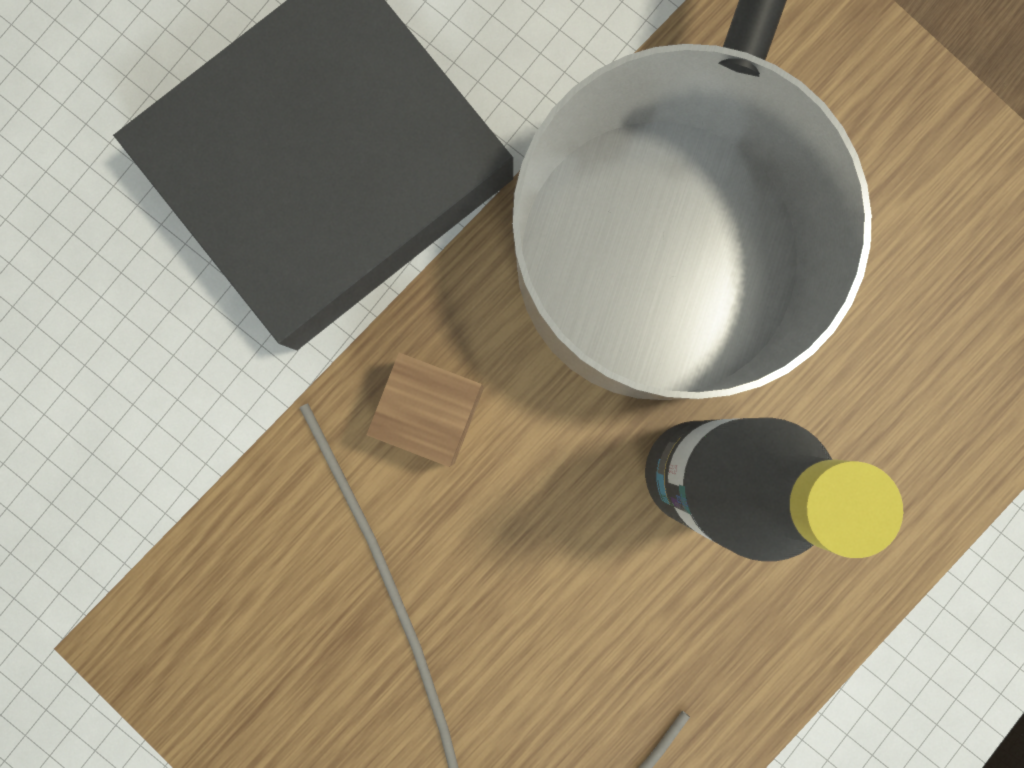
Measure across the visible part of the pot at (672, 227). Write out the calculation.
Real span ≈ 17.3 cm
Edges: (523, 297), (852, 145)
Apparent span = √((852 - 523)² + (297 - 145)²) = 362 px
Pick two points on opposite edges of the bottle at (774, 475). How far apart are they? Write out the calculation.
Real span ≈ 5.8 cm
Edges: (774, 418), (774, 561)
Apparent span = 561 - 418 = 143 px
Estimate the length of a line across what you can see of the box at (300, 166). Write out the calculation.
Real span ≈ 15.9 cm
Edges: (201, 245), (434, 61)
Apparent span = √((434 - 201)² + (245 - 61)²) = 297 px
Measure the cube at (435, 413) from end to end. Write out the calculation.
Real span ≈ 4.8 cm
Edges: (383, 393), (468, 426)
Apparent span = √((468 - 383)² + (426 - 393)²) = 91 px
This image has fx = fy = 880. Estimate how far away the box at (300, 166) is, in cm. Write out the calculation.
Depth = focal length × real span / apparent span = 880 × 15.9 / 297 = 47.1 cm
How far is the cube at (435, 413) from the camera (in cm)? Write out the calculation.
Depth = focal length × real span / apparent span = 880 × 4.8 / 91 = 46.4 cm
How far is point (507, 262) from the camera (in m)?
0.510
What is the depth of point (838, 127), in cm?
41.8
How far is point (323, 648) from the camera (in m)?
0.498
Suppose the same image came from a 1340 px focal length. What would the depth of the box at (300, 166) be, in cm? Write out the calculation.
Depth = focal length × real span / apparent span = 1340 × 15.9 / 297 = 71.7 cm
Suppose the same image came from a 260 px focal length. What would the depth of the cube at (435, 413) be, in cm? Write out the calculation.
Depth = focal length × real span / apparent span = 260 × 4.8 / 91 = 13.7 cm
